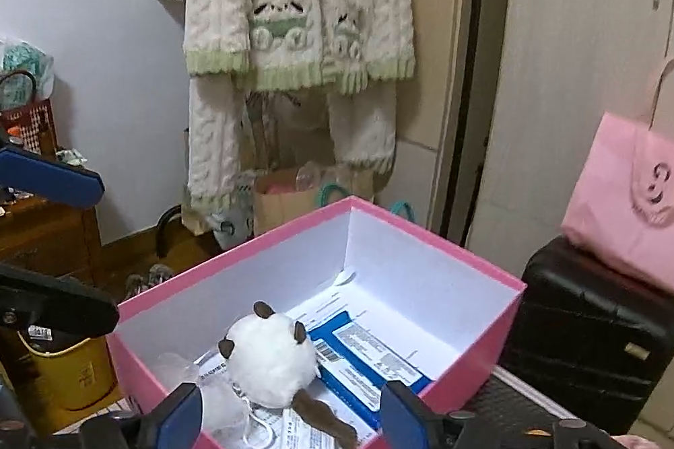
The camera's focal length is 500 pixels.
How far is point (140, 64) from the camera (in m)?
1.433
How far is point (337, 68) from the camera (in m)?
1.057
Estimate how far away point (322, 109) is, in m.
1.420
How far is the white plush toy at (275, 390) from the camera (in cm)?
40.3
